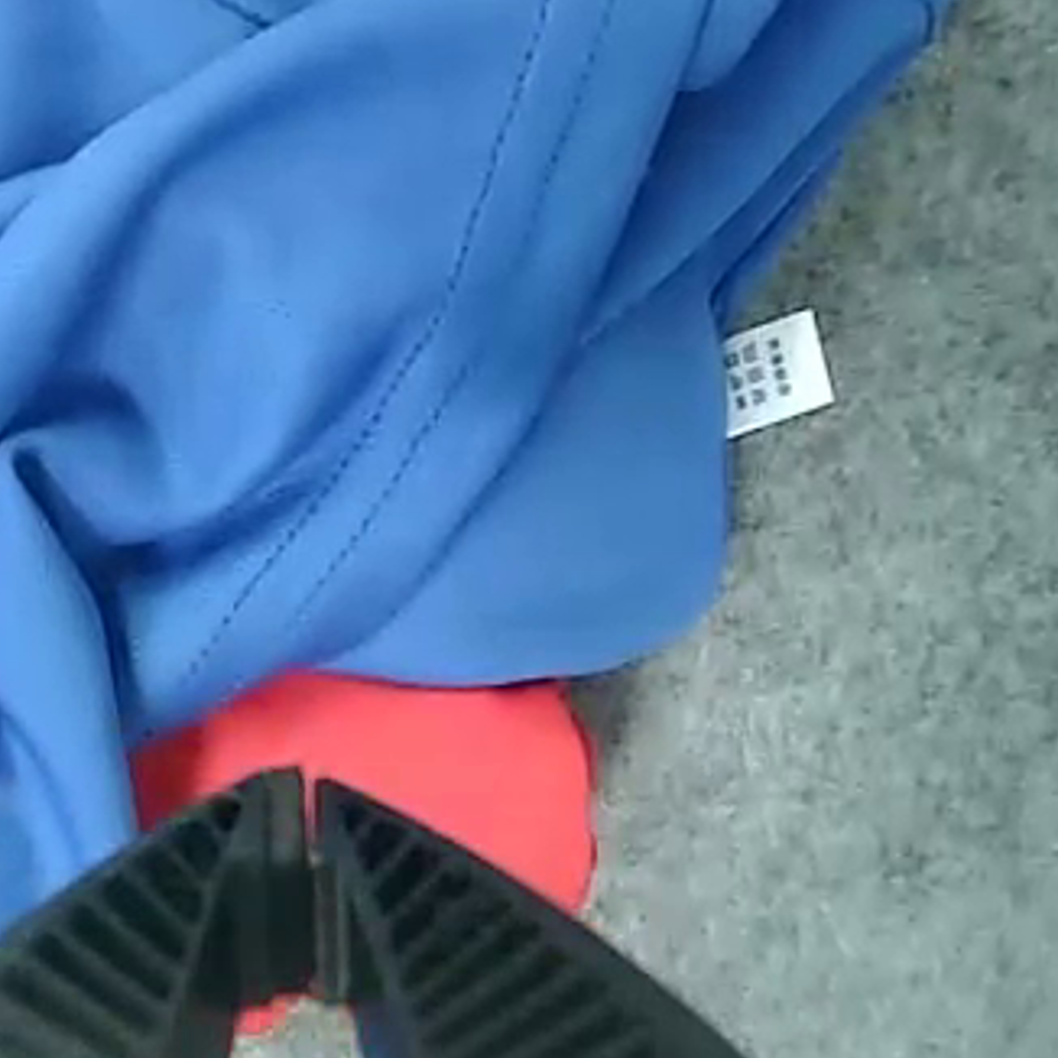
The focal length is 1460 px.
(1) Is it the small white care label at (774, 361) or the blue cloth at (189, 267) that's farther from the camera? Use a full sentence.
Solution: Depth comparison of the small white care label at (774, 361) and the blue cloth at (189, 267): the farther is the small white care label.
